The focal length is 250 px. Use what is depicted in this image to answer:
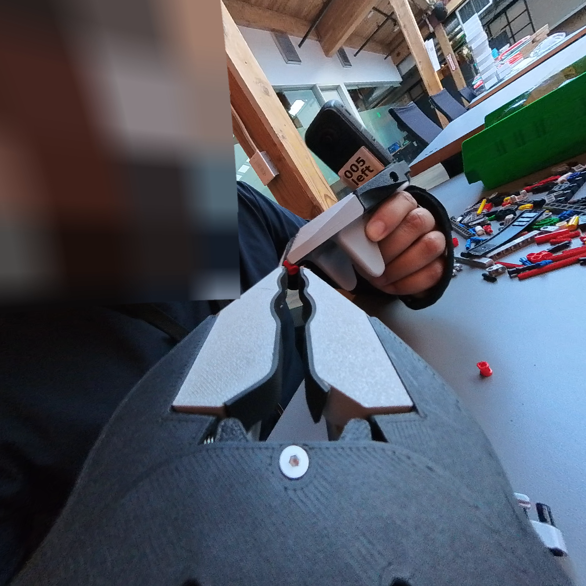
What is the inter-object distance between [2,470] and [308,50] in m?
5.69

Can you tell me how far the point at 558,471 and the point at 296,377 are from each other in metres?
0.29

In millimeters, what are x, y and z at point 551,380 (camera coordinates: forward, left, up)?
(152, -159, -54)

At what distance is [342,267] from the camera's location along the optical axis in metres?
0.20

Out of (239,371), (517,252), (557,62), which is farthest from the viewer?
(557,62)

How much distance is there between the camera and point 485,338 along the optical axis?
203 mm

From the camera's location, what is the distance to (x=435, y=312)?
10.49 inches

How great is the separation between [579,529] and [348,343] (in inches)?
5.11

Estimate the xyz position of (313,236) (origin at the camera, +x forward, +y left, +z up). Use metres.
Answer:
(0.148, -0.013, 0.034)

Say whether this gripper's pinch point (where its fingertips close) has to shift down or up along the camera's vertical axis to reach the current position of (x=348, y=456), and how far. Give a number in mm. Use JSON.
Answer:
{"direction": "down", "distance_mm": 48}

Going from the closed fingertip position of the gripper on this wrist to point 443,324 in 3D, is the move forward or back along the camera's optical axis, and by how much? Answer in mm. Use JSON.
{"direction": "forward", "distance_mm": 90}

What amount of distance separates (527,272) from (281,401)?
29.9 centimetres

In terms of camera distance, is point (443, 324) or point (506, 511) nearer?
point (506, 511)

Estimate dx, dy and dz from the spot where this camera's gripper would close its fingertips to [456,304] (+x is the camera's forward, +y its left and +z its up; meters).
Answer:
(0.104, -0.171, -0.026)

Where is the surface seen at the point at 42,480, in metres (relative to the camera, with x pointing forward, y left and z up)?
(0.196, 0.199, -0.149)

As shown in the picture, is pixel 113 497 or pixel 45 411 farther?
pixel 45 411

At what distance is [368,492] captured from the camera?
0.05 meters

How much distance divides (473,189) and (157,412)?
25.58 inches

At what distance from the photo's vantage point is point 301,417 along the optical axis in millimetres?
253

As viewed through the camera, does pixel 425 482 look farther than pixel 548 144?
No

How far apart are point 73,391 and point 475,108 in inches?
70.68

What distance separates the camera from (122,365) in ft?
0.77

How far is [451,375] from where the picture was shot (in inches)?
7.59

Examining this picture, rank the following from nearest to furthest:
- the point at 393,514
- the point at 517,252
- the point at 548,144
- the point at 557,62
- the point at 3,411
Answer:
the point at 393,514 < the point at 3,411 < the point at 517,252 < the point at 548,144 < the point at 557,62

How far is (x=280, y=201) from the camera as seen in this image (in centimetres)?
111.3

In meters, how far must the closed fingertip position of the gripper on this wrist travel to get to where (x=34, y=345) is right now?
0.23

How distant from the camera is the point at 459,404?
0.07 metres
